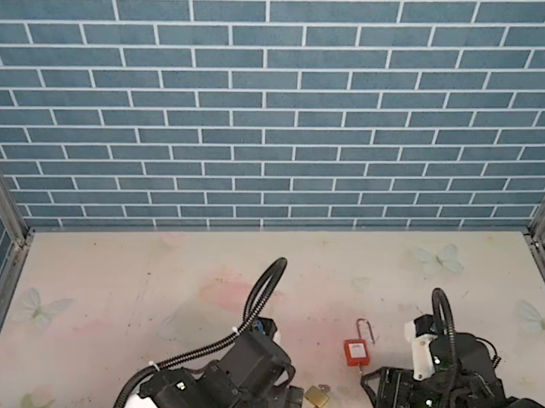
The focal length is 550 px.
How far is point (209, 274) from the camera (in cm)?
115.8
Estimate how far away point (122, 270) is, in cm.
116.2
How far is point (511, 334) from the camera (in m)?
1.074
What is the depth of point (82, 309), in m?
1.095
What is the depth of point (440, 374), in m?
0.667
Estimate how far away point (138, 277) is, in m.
1.144
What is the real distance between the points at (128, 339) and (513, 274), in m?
0.820
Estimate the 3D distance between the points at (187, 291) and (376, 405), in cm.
50.1
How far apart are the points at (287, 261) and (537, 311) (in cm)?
70.4
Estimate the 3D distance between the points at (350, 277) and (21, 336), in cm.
66.9
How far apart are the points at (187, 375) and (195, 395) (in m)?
0.032
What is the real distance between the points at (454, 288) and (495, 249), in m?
0.156
